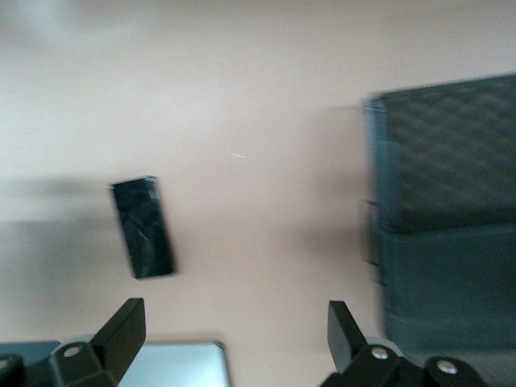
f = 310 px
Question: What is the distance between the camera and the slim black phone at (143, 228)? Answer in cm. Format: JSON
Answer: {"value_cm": 48.5}

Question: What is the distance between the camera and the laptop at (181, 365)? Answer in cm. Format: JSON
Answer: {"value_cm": 51.6}

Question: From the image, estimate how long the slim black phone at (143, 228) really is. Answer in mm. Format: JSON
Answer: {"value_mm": 156}

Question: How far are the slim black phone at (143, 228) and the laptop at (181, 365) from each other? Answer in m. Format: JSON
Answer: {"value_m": 0.240}

